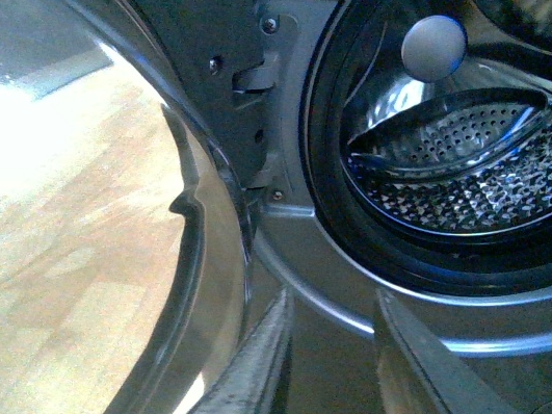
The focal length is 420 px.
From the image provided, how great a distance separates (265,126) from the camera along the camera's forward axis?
0.332 metres

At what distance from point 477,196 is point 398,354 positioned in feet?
2.327

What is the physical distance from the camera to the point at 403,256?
429mm

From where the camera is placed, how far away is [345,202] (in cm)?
39.6

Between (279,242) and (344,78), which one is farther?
(279,242)

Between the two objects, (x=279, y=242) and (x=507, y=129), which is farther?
(x=507, y=129)

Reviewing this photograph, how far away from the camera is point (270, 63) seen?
1.036ft

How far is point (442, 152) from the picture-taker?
814 mm

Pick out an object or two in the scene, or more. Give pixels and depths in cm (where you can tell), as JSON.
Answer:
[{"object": "drum", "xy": [498, 178], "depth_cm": 72.0}, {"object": "floor", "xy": [49, 228]}]

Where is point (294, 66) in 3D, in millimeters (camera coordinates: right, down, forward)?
(15, -109, 326)

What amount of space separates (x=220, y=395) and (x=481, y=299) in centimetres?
44.8

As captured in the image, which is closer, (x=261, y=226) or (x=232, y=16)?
(x=232, y=16)

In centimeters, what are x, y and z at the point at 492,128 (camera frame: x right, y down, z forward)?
(41.4, -15.0, 78.3)

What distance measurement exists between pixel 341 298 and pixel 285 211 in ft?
0.409

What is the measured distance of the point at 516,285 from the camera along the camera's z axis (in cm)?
42.8

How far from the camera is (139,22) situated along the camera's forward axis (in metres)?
0.190

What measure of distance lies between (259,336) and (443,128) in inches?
31.81

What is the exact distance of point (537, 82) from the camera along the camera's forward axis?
73.2cm
